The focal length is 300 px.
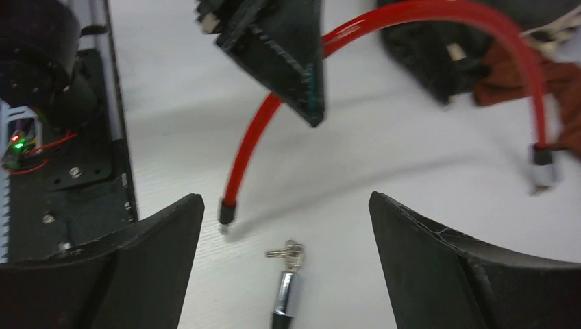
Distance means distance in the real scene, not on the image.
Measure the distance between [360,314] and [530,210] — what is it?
0.860ft

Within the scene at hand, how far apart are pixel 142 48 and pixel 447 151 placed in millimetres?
450

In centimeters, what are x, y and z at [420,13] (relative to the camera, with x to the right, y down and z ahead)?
(8.7, -10.1, 19.5)

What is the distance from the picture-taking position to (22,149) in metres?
0.33

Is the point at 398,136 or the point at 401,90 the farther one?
the point at 401,90

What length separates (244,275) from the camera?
1.004ft

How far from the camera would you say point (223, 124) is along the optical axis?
38.1cm

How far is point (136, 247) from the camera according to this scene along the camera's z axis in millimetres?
85

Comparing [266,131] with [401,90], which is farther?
[401,90]

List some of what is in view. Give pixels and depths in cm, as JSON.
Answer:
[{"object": "table", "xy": [284, 199], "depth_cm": 34.6}, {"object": "small silver key", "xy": [288, 252], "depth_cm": 31.5}]

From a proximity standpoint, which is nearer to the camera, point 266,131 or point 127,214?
point 127,214

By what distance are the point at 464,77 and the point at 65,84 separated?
0.48 meters

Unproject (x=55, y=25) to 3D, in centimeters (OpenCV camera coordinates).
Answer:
(-20.7, -12.4, 26.0)

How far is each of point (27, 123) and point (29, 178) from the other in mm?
78

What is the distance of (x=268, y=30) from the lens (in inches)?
7.24

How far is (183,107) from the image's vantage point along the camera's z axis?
385 millimetres

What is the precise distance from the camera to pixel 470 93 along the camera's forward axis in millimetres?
448

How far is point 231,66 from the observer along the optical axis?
0.42 meters
